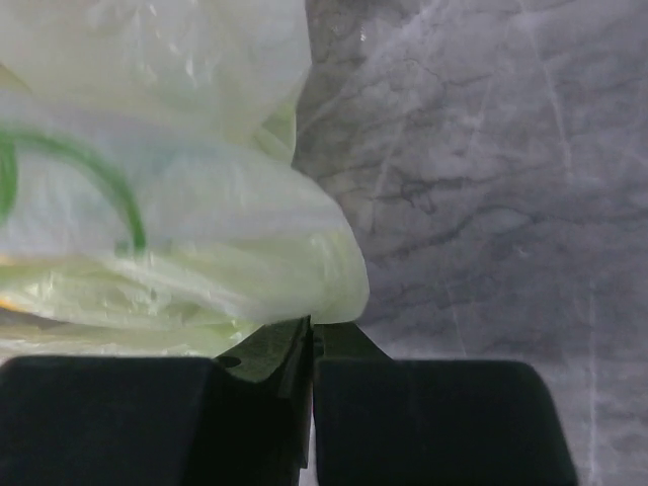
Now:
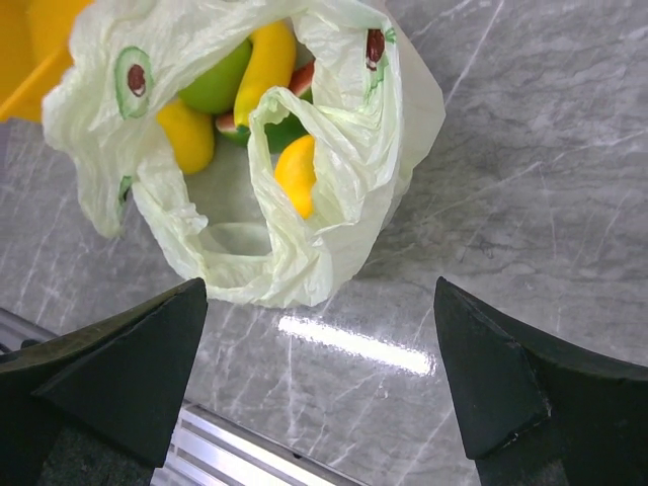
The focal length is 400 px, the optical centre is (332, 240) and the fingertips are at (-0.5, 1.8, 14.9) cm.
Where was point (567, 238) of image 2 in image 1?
[595, 128]
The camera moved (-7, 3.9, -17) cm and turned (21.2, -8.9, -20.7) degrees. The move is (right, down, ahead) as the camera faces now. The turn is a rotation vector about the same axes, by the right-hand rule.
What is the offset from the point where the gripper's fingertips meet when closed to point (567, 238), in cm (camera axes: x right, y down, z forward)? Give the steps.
In image 1: (595, 128)
Lens distortion: small
With the camera's turn undone = (595, 128) rotated by (-21.2, 8.9, 20.7) degrees = (696, 398)
Parallax in y = 398 - 238 = 160 px
Pixels from centre = 398 - 240 = 158 px
Depth = (focal length · move down - pixels from centre · move ahead) / parallax = (400 · 3.9 - 158 · (-17)) / 160 = (1560 - (-2686)) / 160 = 4246 / 160 = 26.5 cm
Right of the camera ≈ 15.8 cm
Down from the camera ≈ -0.2 cm
Offset = (right, down, depth) - fingertips = (15.8, -0.2, 26.5) - (-0.5, 1.8, 14.9) = (16.3, -2.0, 11.6) cm
Between the fingers? no
